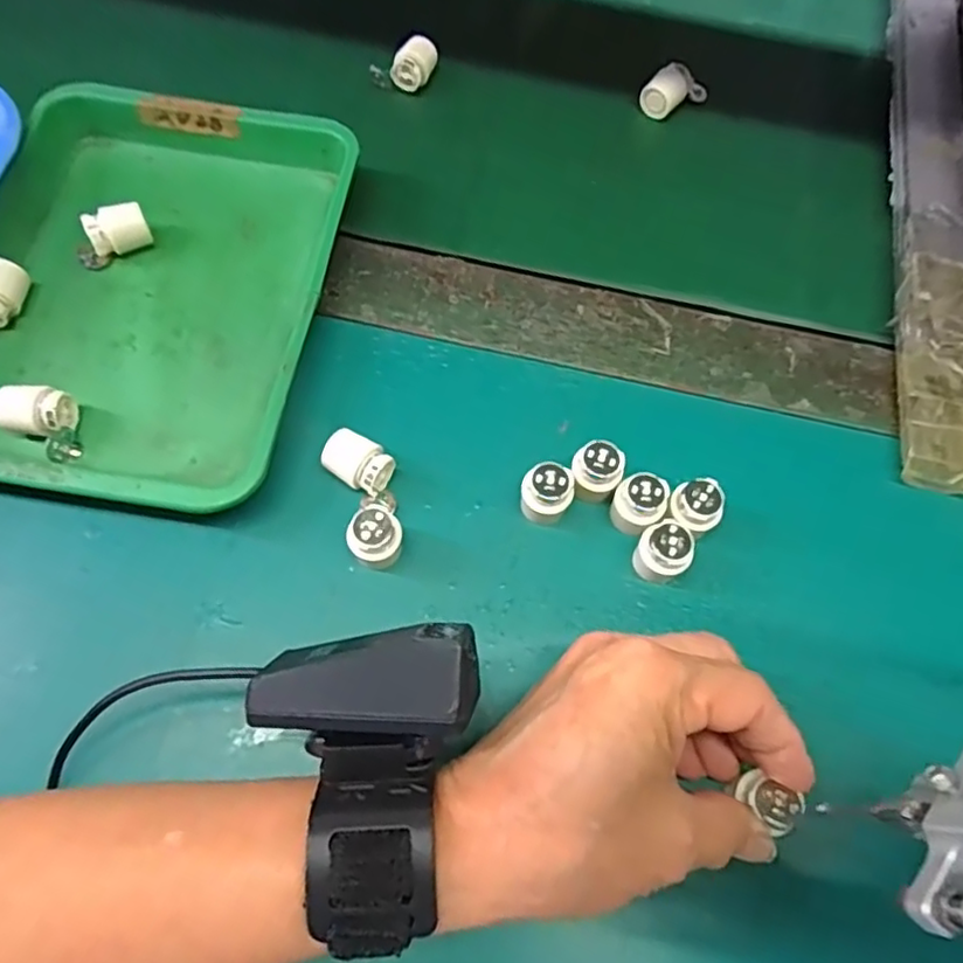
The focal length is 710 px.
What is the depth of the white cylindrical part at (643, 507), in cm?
30.2
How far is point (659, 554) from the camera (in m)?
0.283
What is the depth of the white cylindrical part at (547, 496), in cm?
30.2
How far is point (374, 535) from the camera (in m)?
0.281
